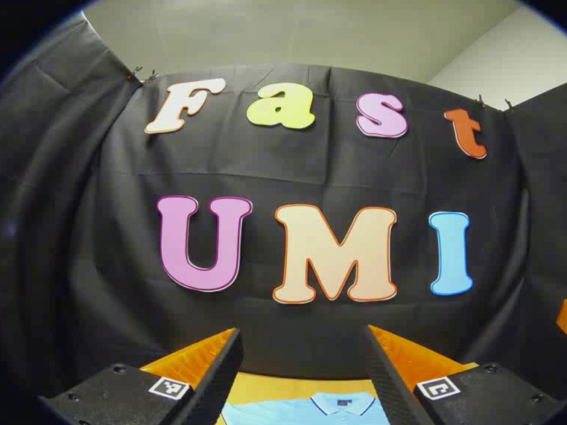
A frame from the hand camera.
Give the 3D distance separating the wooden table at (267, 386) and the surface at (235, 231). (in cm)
51.6 centimetres
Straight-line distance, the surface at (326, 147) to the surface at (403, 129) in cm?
29.5 centimetres
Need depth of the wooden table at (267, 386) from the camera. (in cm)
50.2 centimetres
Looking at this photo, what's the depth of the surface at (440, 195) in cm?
60.1 centimetres
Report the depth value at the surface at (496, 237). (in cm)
52.4 centimetres
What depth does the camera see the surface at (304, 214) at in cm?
63.1 centimetres
